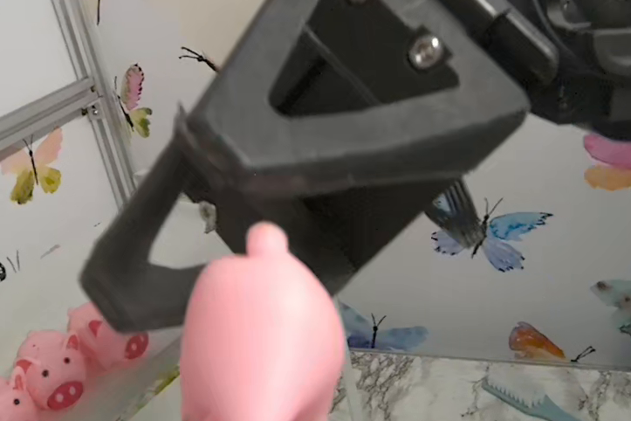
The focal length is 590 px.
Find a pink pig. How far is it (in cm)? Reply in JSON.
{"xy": [232, 408], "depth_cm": 7.8}
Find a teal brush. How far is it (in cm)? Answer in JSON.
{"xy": [524, 394], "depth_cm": 67.2}
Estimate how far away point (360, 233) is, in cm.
15.3
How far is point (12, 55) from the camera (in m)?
0.751
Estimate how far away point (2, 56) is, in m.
0.738
